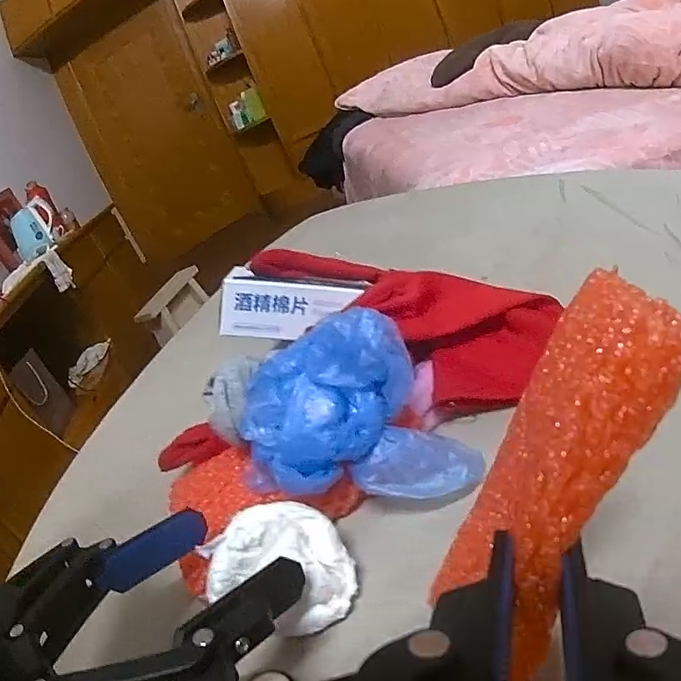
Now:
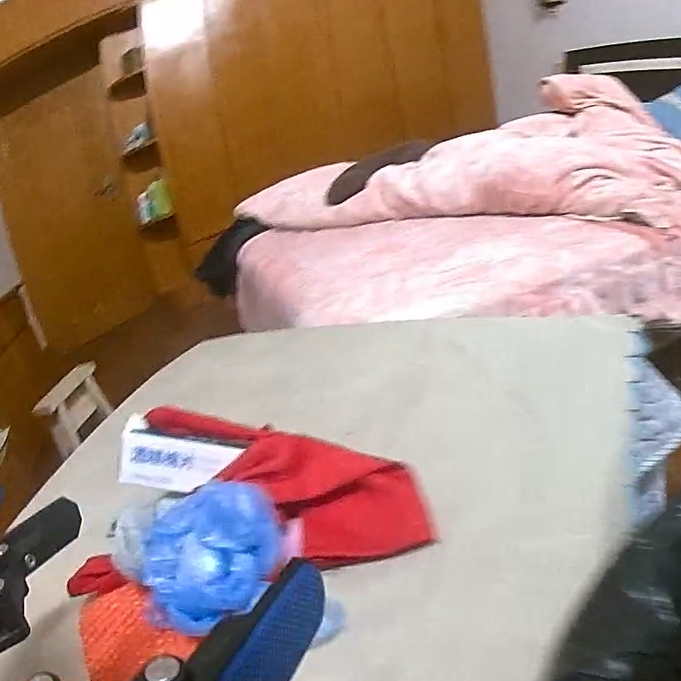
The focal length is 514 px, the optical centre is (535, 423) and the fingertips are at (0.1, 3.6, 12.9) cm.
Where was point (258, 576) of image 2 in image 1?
[382, 419]
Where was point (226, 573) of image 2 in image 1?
[343, 416]
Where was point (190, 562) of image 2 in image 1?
[300, 406]
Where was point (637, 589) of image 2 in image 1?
out of view
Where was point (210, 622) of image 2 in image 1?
[322, 476]
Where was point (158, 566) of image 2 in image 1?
[261, 414]
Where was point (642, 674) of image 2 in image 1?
out of view
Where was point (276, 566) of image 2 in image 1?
[403, 408]
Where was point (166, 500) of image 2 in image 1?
[275, 350]
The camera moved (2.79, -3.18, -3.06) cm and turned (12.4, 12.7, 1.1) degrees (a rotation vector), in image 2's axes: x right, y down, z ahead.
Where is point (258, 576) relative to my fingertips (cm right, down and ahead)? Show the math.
Match in image 1: (382, 419)
Lens distortion: too large to triangulate
Depth ≈ 21.7 cm
Right of the camera ≈ -13.6 cm
Down from the camera ≈ 7.5 cm
From the fingertips = (right, down, depth) − fingertips = (-13.6, 7.5, 21.7) − (0.1, 3.6, 12.9) = (-13.7, 3.9, 8.8) cm
Between the fingers? no
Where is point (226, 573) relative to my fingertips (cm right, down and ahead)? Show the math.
Match in image 1: (343, 416)
Lens distortion: too large to triangulate
Depth ≈ 20.6 cm
Right of the camera ≈ -14.8 cm
Down from the camera ≈ 7.2 cm
From the fingertips = (right, down, depth) − fingertips = (-14.8, 7.2, 20.6) − (0.1, 3.6, 12.9) = (-14.9, 3.6, 7.7) cm
Between the fingers? no
